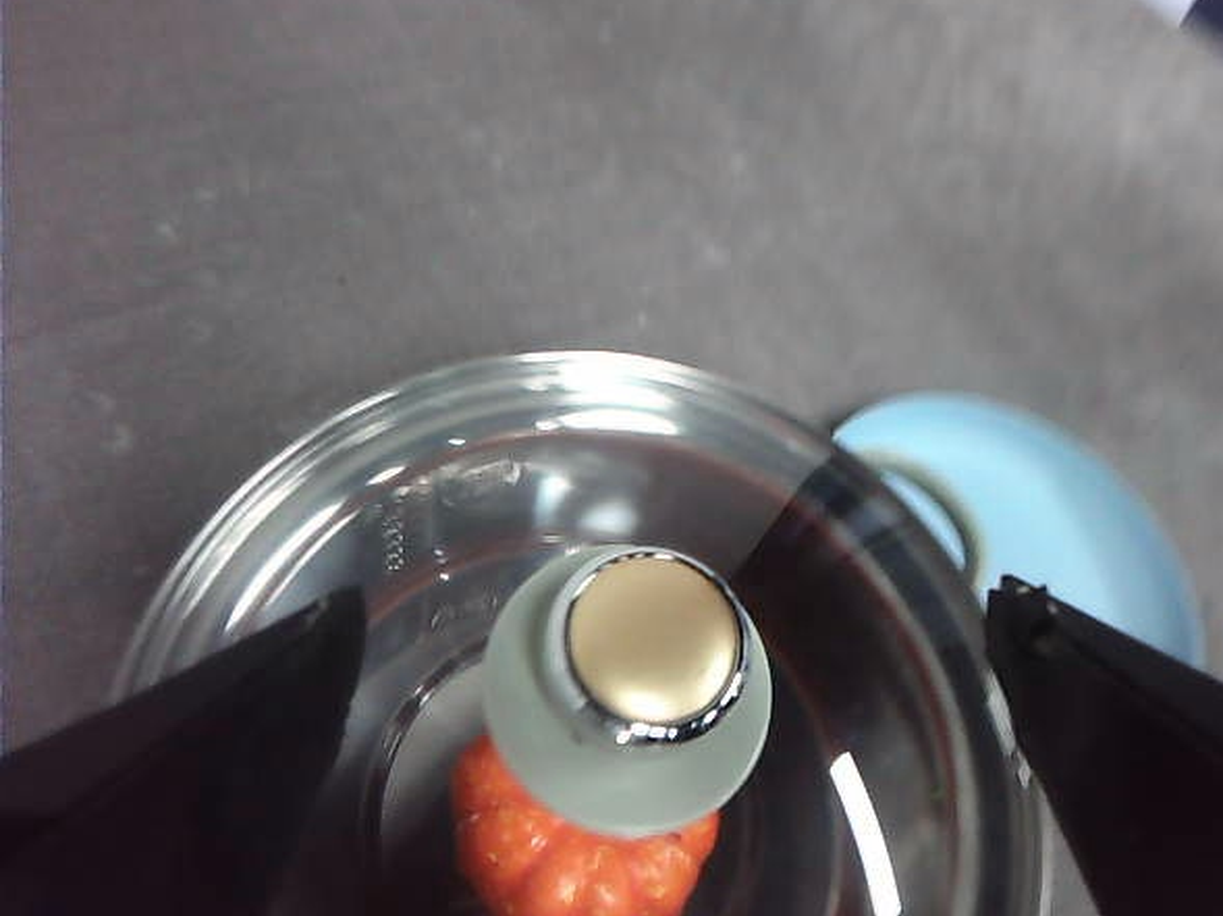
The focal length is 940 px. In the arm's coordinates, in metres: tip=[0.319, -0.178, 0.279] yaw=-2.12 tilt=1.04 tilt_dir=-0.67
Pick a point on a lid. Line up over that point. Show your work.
Lid: pixel (437, 493)
Going straight down, the gripper lands at: (594, 814)
Offset right in the image ~ -0.050 m
Offset up in the image ~ 0.105 m
Image right, in the arm's axes = (cos(yaw), sin(yaw)) = (cos(-2.12), sin(-2.12)) = (-0.522, -0.853)
Image up, in the arm's axes = (-sin(yaw), cos(yaw)) = (0.853, -0.522)
Move = offset right * image right + offset up * image up = -0.050 * (-0.522, -0.853) + 0.105 * (0.853, -0.522) = (0.116, -0.012) m
Goal = tip + move = (0.319, -0.178) + (0.116, -0.012) = (0.435, -0.190) m
Distance to move = sqrt(0.116**2 + (-0.012)**2) = 0.117 m
Lined up before the move (within 0.02 m)? 0.117 >= 0.02, so no
